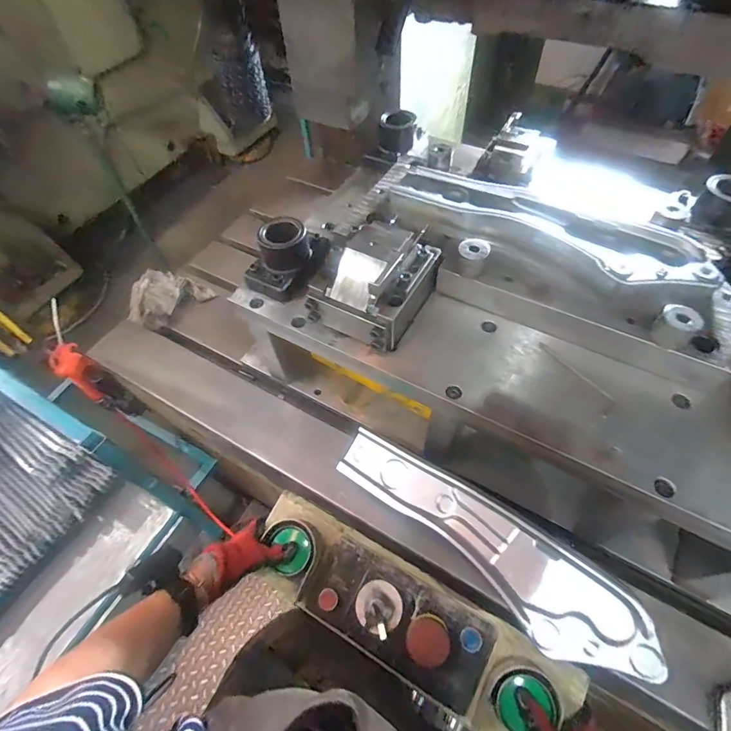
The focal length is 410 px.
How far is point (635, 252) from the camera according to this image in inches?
21.48

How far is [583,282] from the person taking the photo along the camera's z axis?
534 mm

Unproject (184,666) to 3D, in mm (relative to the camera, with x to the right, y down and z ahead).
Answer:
(-312, 519, 707)

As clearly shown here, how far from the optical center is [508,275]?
0.555 meters

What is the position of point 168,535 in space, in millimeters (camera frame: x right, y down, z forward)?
(-512, 440, 1066)

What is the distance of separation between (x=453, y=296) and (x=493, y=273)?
0.210 ft

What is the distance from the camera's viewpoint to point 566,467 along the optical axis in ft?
1.698

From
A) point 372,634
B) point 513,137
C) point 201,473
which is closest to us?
point 372,634

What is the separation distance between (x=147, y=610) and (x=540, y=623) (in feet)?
1.479

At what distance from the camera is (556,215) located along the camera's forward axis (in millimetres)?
590

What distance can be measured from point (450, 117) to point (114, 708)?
146.1 centimetres

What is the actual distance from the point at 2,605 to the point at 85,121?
6.770ft

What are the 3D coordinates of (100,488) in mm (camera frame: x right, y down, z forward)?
(-685, 319, 1062)

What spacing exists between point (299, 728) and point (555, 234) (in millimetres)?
588

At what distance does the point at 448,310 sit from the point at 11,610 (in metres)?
1.189

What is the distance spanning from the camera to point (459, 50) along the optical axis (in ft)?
3.805

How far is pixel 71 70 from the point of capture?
5.484 feet

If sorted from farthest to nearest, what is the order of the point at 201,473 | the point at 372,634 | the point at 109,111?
the point at 109,111, the point at 201,473, the point at 372,634

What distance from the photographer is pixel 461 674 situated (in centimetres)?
56.0

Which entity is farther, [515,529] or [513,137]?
[513,137]

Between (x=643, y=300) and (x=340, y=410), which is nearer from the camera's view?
(x=643, y=300)

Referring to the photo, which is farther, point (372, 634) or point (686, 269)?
point (372, 634)

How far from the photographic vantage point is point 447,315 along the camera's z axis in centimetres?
58.6
